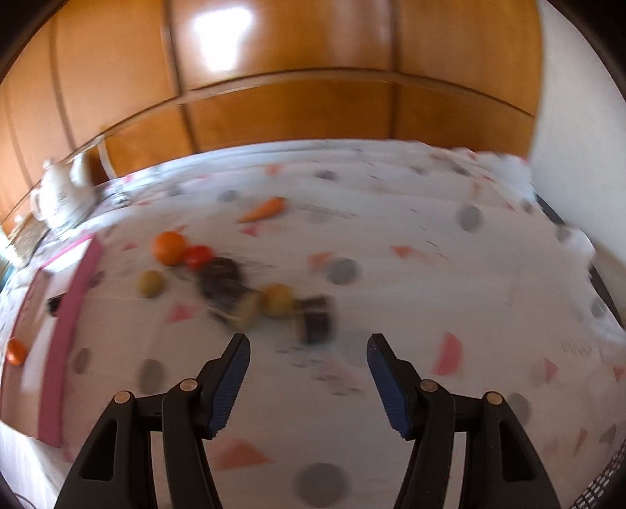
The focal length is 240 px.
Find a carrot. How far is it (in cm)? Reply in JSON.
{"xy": [266, 209], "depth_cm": 27.1}
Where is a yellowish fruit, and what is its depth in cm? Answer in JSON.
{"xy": [150, 283], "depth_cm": 19.7}
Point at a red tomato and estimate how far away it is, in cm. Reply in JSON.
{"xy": [198, 257], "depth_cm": 21.4}
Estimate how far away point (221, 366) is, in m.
0.09
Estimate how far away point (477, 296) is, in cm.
17.9
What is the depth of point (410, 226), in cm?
24.7
